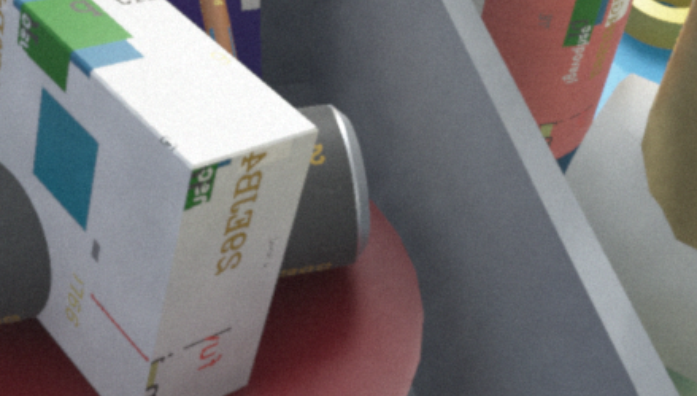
measured depth of pixel (362, 110) - 19.2 inches
measured depth of the box at pixel (80, 120) - 11.5 inches
measured depth of pixel (635, 178) - 14.0 inches
measured depth of pixel (473, 42) - 14.0 inches
measured depth of pixel (7, 395) - 13.3 inches
measured depth of pixel (234, 34) - 18.8 inches
pixel (651, 169) camera depth - 13.8 inches
